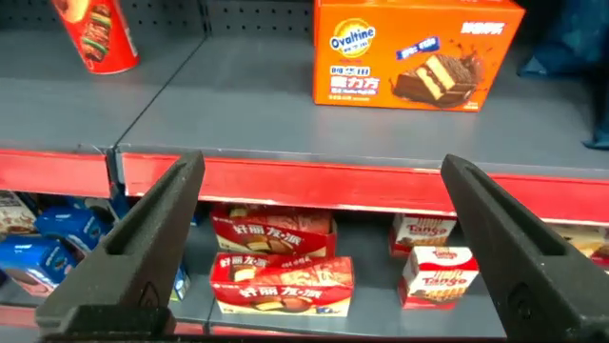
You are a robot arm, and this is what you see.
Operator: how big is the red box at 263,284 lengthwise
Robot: 23.3 cm
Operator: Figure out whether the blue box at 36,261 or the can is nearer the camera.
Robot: The can
